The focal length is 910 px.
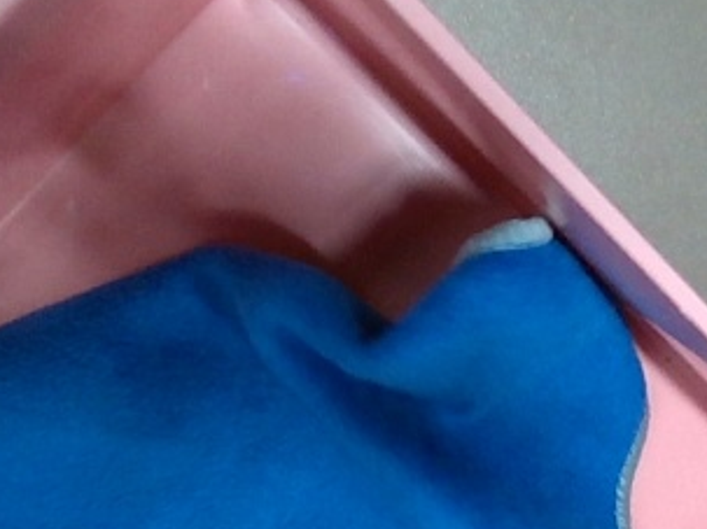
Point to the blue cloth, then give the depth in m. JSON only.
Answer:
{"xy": [215, 497], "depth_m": 0.245}

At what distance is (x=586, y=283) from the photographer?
20.9 cm

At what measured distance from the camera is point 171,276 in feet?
0.767

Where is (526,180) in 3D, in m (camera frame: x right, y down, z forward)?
(0.035, -0.017, 0.178)

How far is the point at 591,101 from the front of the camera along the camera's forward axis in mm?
238

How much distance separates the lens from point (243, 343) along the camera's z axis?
0.231m

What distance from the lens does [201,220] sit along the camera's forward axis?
24.3 cm

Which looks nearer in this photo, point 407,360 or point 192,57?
point 407,360

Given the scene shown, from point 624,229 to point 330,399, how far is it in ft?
0.332

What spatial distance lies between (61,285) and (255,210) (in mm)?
53

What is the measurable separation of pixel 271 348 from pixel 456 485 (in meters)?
0.059

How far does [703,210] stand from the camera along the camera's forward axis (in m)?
0.246

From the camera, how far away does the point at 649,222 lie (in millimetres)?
247

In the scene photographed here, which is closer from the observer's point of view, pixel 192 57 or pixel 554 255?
pixel 554 255

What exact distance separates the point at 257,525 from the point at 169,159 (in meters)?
0.099

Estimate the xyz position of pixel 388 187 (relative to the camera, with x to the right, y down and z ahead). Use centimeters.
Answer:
(1.0, -2.0, 24.2)

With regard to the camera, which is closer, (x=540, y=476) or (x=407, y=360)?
(x=407, y=360)

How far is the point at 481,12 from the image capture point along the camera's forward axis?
23.2cm
